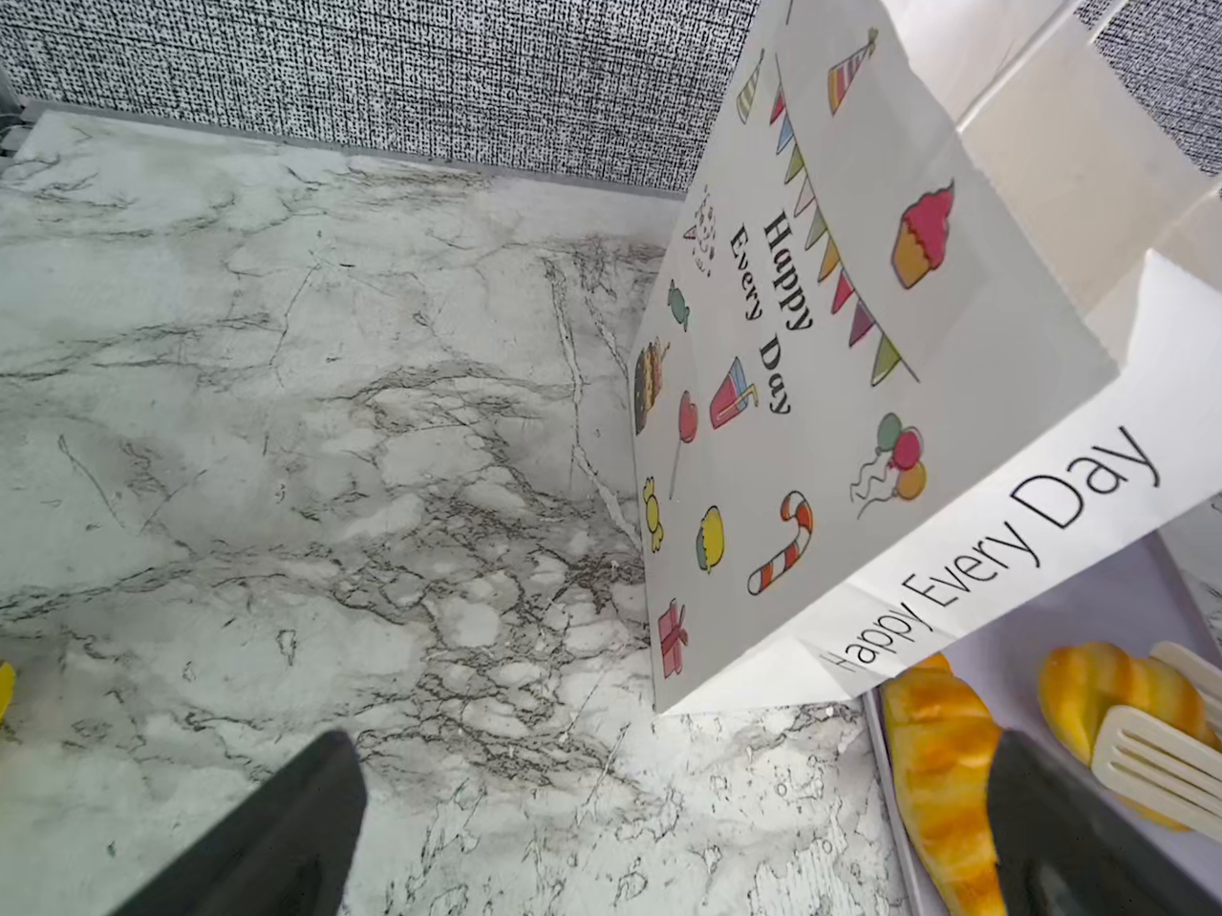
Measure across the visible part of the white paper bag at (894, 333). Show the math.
Actual size ≈ 22.4 cm
Endpoints: (739, 64), (1042, 589)
Size in the image = √((1042 − 739)² + (589 − 64)²) = 606 px
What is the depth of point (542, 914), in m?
0.268
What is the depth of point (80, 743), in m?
0.259
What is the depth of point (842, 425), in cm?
18.5
